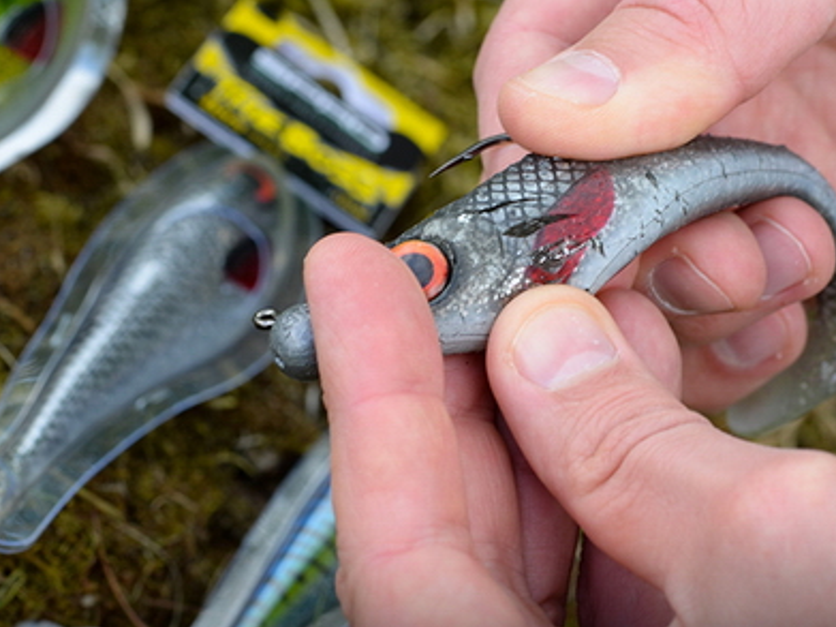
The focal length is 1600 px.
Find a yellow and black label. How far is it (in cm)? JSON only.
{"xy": [308, 114], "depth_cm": 32.2}
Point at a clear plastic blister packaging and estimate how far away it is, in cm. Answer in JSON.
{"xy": [82, 362], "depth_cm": 27.8}
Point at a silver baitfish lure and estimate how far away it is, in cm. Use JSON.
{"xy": [606, 240], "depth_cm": 22.8}
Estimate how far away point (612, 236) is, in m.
0.23
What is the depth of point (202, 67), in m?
0.32
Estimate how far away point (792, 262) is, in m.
0.27
